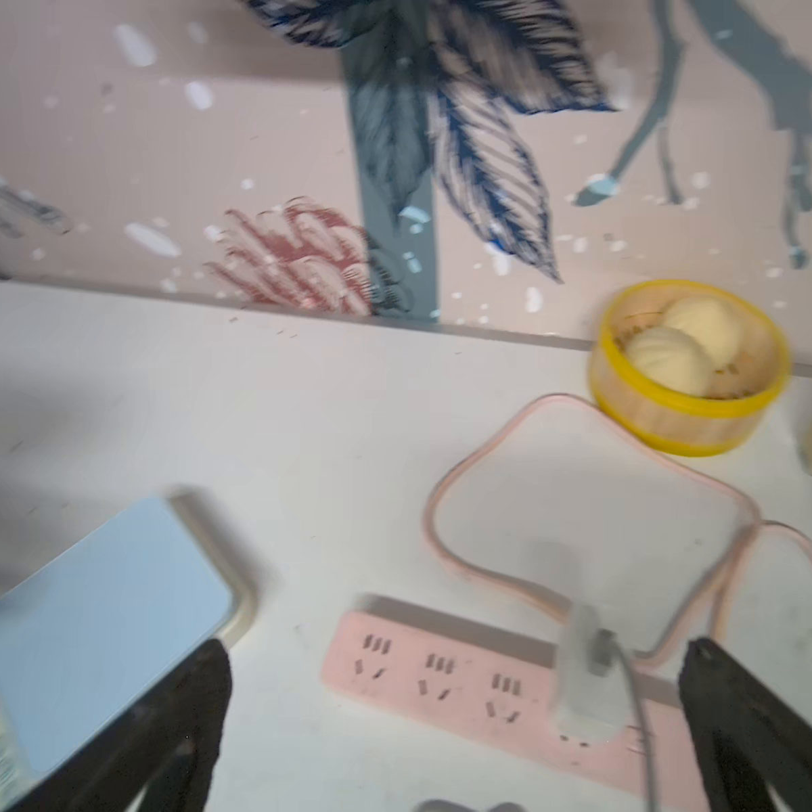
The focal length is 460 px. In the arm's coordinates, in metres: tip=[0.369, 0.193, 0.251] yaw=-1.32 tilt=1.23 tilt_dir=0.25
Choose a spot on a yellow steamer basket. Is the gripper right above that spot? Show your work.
Yellow steamer basket: at (679, 424)
Where the gripper would land: (455, 794)
Error right in the picture ≈ 0.188 m
Error up in the picture ≈ 0.226 m
Picture right, in the arm's axes = (cos(yaw), sin(yaw)) = (cos(-1.32), sin(-1.32)) = (0.248, -0.969)
Picture up, in the arm's axes = (-sin(yaw), cos(yaw)) = (0.969, 0.248)
Move = error right × picture right + error up × picture up = 0.188 × (0.248, -0.969) + 0.226 × (0.969, 0.248) = (0.266, -0.126) m
Goal = tip + move = (0.369, 0.193) + (0.266, -0.126) = (0.635, 0.067) m
Distance to move = √(0.266² + (-0.126)²) = 0.294 m
Lined up (within 0.02 m)? 0.294 ≥ 0.02, so no
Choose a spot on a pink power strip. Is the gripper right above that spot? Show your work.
Pink power strip: at (421, 674)
Where the gripper would land: (455, 794)
Error right in the picture ≈ -0.021 m
Error up in the picture ≈ 0.052 m
Picture right, in the arm's axes = (cos(yaw), sin(yaw)) = (cos(-1.32), sin(-1.32)) = (0.248, -0.969)
Picture up, in the arm's axes = (-sin(yaw), cos(yaw)) = (0.969, 0.248)
Move = error right × picture right + error up × picture up = -0.021 × (0.248, -0.969) + 0.052 × (0.969, 0.248) = (0.045, 0.033) m
Goal = tip + move = (0.369, 0.193) + (0.045, 0.033) = (0.414, 0.226) m
Distance to move = √(0.045² + 0.033²) = 0.056 m
Lined up (within 0.02 m)? 0.056 ≥ 0.02, so no
